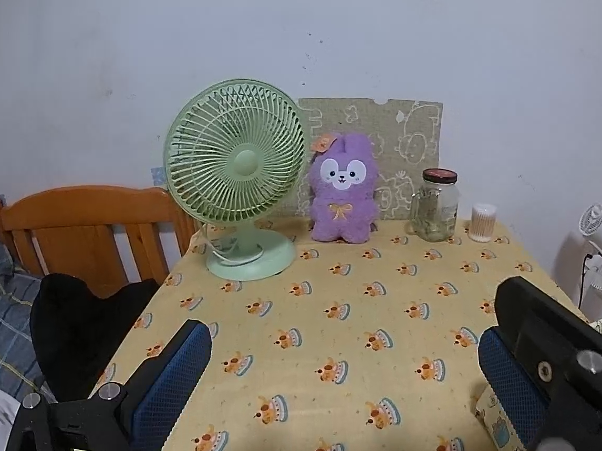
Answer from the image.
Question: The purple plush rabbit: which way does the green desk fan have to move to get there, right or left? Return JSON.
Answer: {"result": "right"}

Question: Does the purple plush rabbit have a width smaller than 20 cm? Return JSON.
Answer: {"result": true}

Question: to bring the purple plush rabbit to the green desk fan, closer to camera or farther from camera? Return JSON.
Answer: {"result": "closer"}

